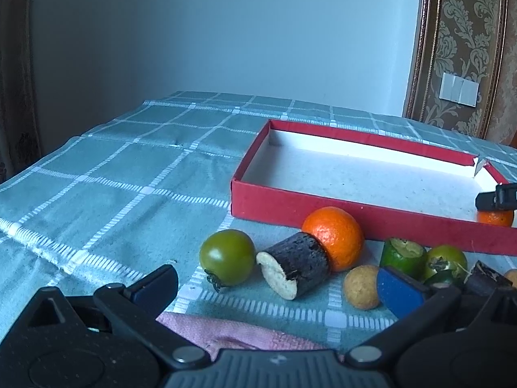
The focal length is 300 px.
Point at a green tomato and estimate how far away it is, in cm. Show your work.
Pixel: (228, 258)
Opposite edges: (217, 231), (239, 285)
Size in pixels = sqrt((239 - 217)^2 + (285 - 231)^2) = 58 px
Physical size: about 3.5 cm
Depth = focal length * physical size / size in pixels = 300 * 3.5 / 58 = 18.1 cm
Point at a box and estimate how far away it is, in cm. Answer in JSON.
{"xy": [299, 210], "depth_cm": 23.1}
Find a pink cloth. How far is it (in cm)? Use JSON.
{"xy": [246, 333], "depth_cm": 14.0}
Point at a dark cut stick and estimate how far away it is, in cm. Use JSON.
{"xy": [295, 270], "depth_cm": 16.5}
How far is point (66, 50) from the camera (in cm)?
69.7
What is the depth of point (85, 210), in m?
0.232
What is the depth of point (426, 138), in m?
0.549
